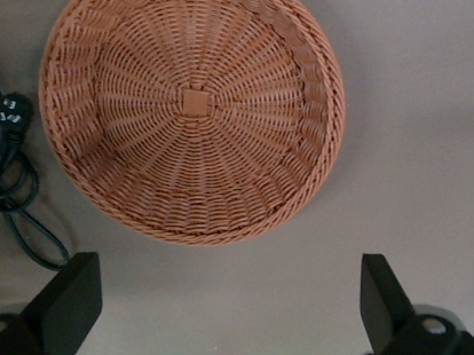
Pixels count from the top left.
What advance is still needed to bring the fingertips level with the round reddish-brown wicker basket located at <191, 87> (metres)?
approximately 0.305 m
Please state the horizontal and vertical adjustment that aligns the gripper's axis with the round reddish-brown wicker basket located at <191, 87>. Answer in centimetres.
left by 6.4 cm, up by 3.3 cm
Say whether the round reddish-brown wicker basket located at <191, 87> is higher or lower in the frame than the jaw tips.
higher
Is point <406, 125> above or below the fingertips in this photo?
above
